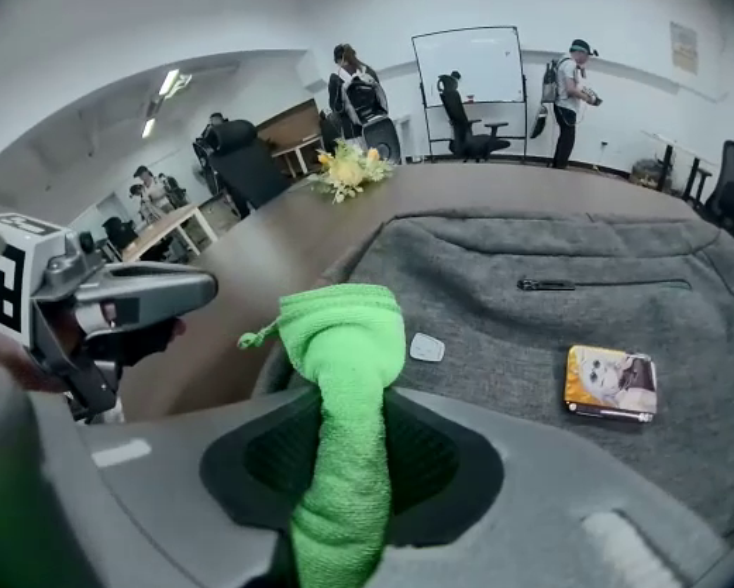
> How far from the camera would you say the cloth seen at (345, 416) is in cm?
The camera sees the cloth seen at (345, 416) at a depth of 8.2 cm.
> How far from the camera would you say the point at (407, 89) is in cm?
The camera sees the point at (407, 89) at a depth of 213.1 cm.
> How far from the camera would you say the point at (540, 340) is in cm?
The camera sees the point at (540, 340) at a depth of 12.2 cm.
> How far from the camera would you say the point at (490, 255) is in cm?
The camera sees the point at (490, 255) at a depth of 16.7 cm.
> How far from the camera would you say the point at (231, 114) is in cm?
The camera sees the point at (231, 114) at a depth of 312.3 cm.
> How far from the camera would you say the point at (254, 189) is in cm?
The camera sees the point at (254, 189) at a depth of 100.8 cm.
